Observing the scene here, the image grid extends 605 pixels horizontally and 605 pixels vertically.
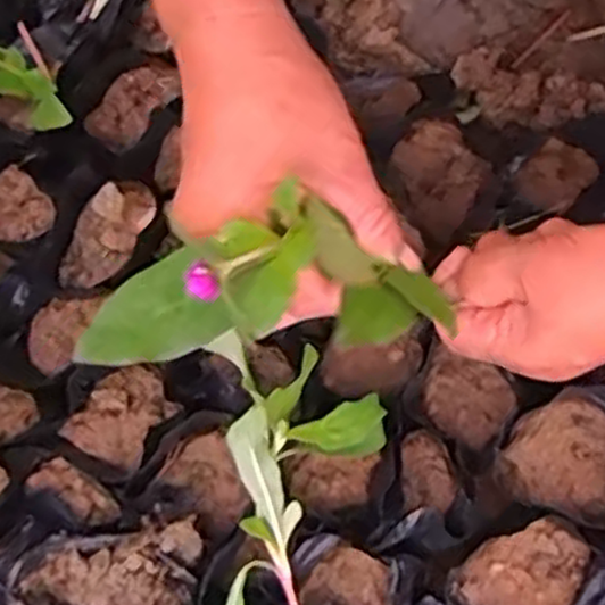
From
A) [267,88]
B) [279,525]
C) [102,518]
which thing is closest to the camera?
[267,88]

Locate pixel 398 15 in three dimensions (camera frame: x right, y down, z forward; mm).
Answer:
(61, -182, 530)

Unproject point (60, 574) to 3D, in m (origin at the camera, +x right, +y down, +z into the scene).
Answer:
(-0.131, 0.148, 0.487)

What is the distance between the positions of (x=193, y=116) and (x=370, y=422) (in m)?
0.190

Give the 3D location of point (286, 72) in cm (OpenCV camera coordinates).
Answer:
(-0.6, -8.6, 31.6)

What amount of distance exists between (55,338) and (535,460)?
0.945 feet

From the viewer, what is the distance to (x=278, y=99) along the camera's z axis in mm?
314

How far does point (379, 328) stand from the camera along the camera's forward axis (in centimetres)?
30.2

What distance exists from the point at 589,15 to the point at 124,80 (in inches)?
12.20

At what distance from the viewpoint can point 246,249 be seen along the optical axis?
0.298 m

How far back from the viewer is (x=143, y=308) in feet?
0.997

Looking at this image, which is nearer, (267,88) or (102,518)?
(267,88)

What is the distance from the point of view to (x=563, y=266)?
1.110ft

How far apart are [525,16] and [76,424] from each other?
373 mm

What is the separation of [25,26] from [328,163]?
0.953 ft

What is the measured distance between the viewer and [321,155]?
0.323 m

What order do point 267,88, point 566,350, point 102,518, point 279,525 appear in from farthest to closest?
point 102,518, point 279,525, point 566,350, point 267,88

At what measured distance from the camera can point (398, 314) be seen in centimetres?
30.9

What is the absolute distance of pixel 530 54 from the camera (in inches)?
22.15

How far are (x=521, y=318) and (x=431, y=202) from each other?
16.3 centimetres

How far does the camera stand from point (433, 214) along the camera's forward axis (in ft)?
1.658

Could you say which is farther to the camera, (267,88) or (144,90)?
(144,90)

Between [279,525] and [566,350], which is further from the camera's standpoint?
[279,525]
